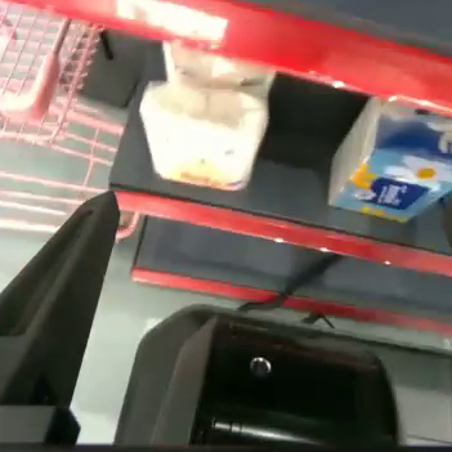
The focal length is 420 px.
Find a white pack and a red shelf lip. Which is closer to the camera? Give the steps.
White pack: pixel (205, 117), depth ≈ 54.5 cm
Red shelf lip: pixel (356, 53), depth ≈ 28.5 cm
Compare the depths: 28.5 < 54.5
Answer: red shelf lip
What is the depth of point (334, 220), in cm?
70.1
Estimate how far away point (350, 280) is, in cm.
113.9
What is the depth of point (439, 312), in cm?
114.1
